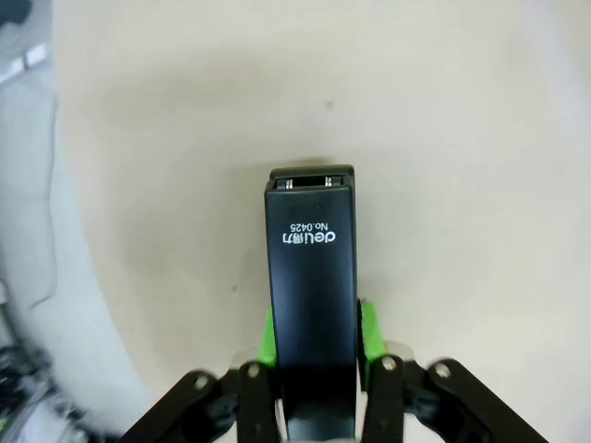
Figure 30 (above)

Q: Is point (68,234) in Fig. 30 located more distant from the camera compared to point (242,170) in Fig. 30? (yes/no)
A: Yes.
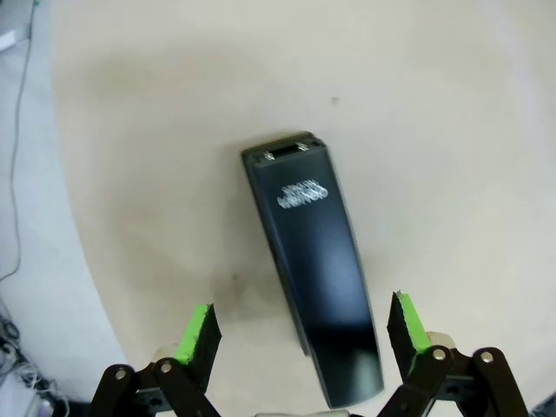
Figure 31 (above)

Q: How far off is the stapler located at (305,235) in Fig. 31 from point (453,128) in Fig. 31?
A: Approximately 108mm.
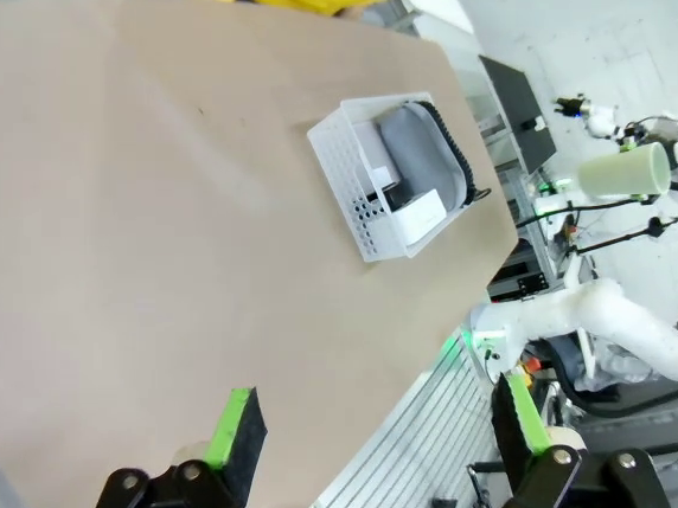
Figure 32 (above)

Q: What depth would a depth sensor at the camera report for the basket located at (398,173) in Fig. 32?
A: Approximately 710mm.
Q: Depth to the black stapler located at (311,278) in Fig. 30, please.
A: Approximately 107mm.
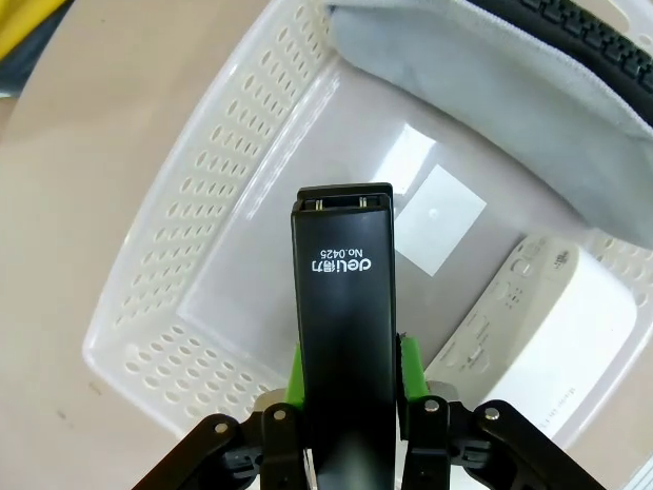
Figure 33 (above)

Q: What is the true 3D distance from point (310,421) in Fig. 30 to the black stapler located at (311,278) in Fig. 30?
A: Approximately 57mm.
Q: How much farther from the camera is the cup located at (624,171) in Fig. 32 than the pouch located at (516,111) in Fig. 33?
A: 458mm.
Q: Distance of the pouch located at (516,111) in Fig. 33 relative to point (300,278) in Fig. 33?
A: Approximately 114mm.
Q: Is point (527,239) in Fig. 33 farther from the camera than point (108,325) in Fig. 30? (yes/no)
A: No.
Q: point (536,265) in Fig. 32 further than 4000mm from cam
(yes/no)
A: No.
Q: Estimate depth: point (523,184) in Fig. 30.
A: Approximately 155mm.
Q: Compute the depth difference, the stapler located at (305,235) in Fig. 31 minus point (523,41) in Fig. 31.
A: Approximately -28mm.
